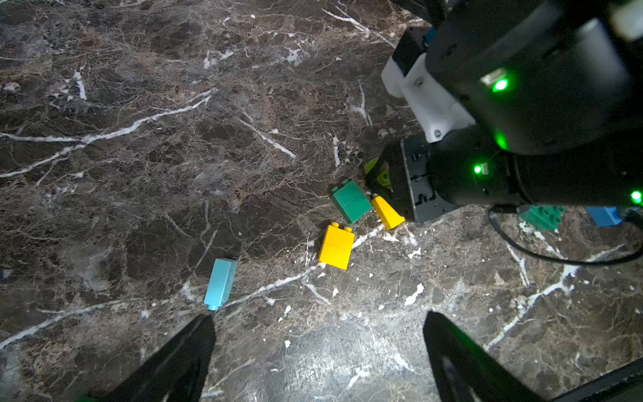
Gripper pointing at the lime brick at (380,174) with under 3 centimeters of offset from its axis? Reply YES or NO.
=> NO
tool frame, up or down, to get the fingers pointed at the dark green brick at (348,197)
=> Move down.
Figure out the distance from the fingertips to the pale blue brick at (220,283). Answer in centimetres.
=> roughly 15.0 centimeters
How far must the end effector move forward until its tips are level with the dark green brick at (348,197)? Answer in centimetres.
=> Around 17.2 centimeters forward.
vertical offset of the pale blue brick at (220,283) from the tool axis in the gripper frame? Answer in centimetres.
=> Shift 7.8 centimeters down.
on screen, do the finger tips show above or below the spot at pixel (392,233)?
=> In the image, the finger tips are below the spot at pixel (392,233).
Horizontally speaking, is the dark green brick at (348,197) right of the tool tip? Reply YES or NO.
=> YES
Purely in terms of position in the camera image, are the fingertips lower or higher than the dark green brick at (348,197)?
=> The fingertips are lower in the camera image.
